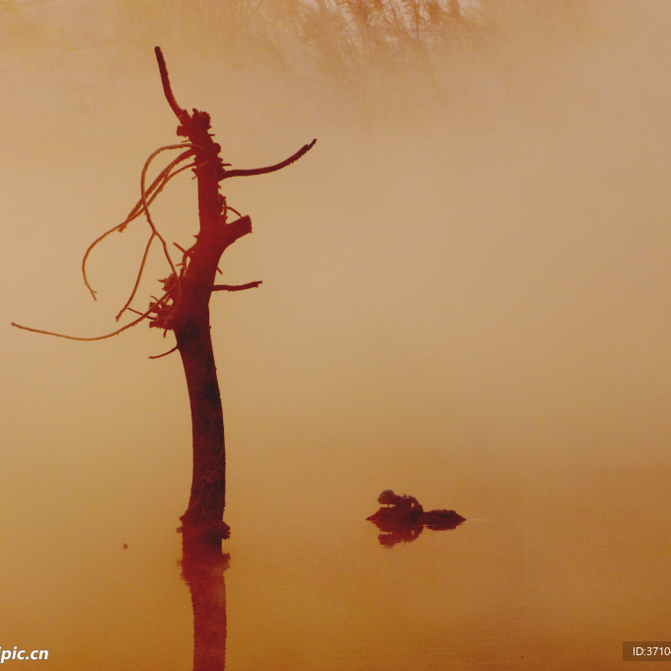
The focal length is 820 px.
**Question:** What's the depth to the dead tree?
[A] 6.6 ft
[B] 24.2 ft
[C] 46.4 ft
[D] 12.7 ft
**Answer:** [D] 12.7 ft

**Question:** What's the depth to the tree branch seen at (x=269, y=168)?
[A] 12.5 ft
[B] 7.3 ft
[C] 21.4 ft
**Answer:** [A] 12.5 ft

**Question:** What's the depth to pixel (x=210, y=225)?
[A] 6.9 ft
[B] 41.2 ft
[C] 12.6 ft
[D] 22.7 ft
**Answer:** [C] 12.6 ft

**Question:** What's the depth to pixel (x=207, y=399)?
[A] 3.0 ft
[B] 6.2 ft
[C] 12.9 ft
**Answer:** [C] 12.9 ft

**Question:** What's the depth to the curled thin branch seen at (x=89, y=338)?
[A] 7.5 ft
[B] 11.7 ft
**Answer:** [B] 11.7 ft

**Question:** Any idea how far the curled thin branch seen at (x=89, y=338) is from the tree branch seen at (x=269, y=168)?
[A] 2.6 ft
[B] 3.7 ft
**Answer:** [B] 3.7 ft

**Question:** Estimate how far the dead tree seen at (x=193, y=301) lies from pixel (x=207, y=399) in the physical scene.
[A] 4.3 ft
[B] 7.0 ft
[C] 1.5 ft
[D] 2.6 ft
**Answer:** [C] 1.5 ft

